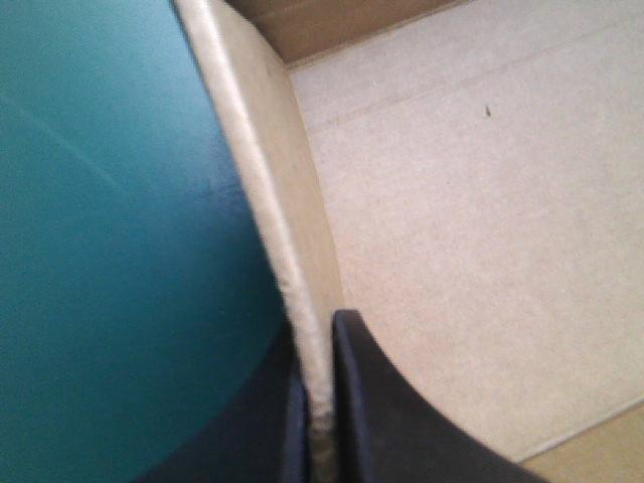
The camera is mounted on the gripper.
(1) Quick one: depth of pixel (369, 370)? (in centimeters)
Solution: 8.7cm.
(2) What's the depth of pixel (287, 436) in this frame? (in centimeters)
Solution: 6.9cm.
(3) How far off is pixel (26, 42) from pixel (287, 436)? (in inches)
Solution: 7.1in.
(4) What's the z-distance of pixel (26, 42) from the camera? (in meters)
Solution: 0.184m.
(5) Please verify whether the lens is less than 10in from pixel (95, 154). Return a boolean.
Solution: True
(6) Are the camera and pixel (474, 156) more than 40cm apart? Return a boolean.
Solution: False
